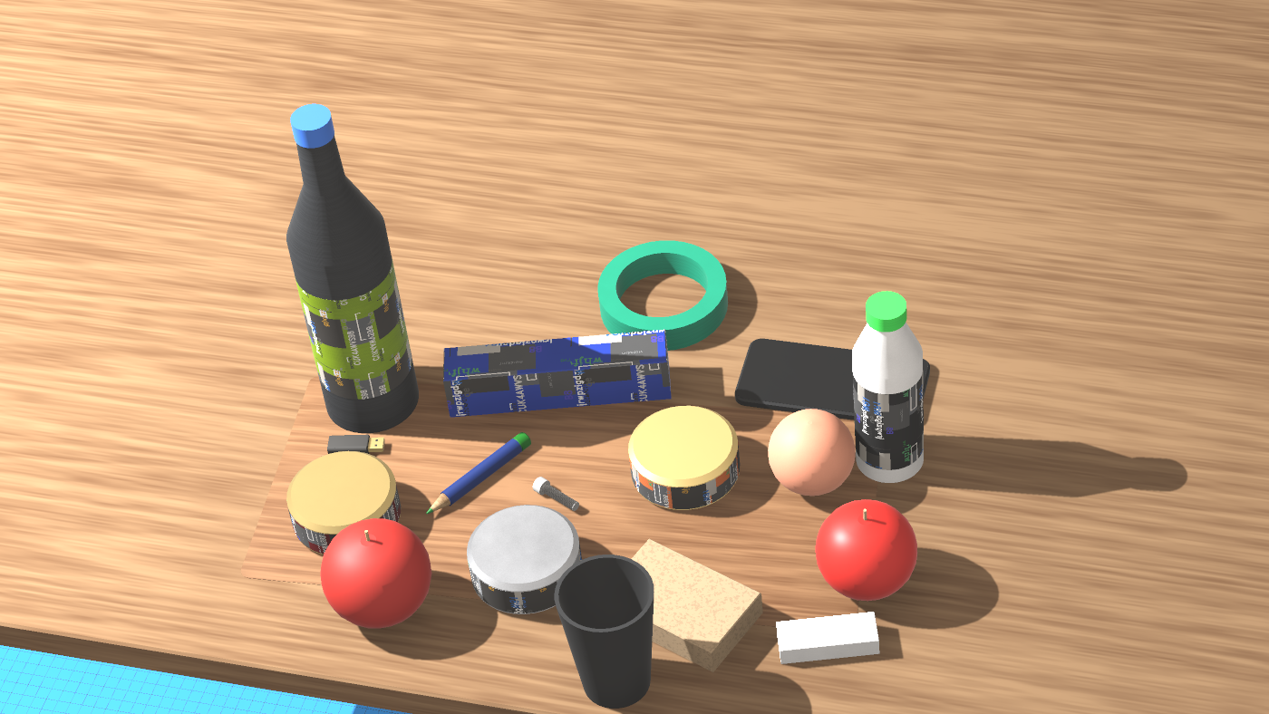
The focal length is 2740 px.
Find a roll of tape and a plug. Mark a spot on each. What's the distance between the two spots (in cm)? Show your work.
Roll of tape: at (659, 263), depth ≈ 228.9 cm
Plug: at (355, 443), depth ≈ 217.7 cm
Difference across the image ≈ 28.3 cm
Depth difference = 228.9 − 217.7 = 11.2 cm
Total distance = √(difference across the image² + depth difference²) = √(28.3² + 11.2²) = 30.4 cm
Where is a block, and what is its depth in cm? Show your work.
Position in the image: (828, 637)
Edge pixels: (778, 643), (877, 632)
Span in the image = √((877 − 778)² + (643 − 632)²) = 100 px
Actual span ≈ 7.2 cm
Distance from the camera = focal length × actual span ÷ span in the image = 2740 × 7.2 ÷ 100 = 197.3 cm
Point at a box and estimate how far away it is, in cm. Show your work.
Position in the image: (557, 373)
Edge pixels: (443, 383), (668, 364)
Span in the image = √((668 − 443)² + (383 − 364)²) = 226 px
Actual span ≈ 17.9 cm
Distance from the camera = focal length × actual span ÷ span in the image = 2740 × 17.9 ÷ 226 = 217.0 cm
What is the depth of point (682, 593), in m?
2.023
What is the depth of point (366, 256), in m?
2.071
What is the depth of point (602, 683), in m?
1.960
